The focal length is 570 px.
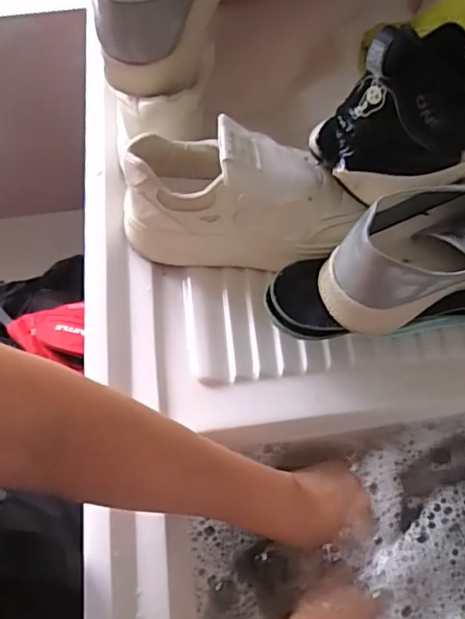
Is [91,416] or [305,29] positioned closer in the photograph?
[91,416]

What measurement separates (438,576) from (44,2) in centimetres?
135.1

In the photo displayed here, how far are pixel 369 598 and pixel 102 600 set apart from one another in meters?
0.214

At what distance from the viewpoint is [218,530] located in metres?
0.484

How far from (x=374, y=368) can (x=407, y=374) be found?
3.1 centimetres

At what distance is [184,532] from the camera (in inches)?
18.88

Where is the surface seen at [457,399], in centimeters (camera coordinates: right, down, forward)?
(20.5, 8.3, 49.8)

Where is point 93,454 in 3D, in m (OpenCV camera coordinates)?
(-0.081, 0.087, 0.344)

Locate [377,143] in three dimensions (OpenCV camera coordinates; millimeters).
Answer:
(116, -130, 451)

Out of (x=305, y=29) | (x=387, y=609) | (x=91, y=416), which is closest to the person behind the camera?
(x=91, y=416)

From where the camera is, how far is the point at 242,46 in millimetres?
711

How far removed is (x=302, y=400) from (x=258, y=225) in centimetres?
15.8

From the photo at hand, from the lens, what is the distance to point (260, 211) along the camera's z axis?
1.601 ft

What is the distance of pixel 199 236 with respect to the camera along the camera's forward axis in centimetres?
53.0

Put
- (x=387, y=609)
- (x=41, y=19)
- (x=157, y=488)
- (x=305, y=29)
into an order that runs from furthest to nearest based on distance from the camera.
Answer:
1. (x=41, y=19)
2. (x=305, y=29)
3. (x=387, y=609)
4. (x=157, y=488)

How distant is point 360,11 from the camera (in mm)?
715

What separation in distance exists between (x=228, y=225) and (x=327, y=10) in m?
0.385

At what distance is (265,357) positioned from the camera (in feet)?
1.696

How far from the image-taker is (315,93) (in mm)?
666

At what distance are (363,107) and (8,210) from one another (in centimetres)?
156.0

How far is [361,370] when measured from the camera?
0.506 meters

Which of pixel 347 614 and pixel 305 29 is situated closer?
pixel 347 614

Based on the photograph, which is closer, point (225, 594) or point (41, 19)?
point (225, 594)
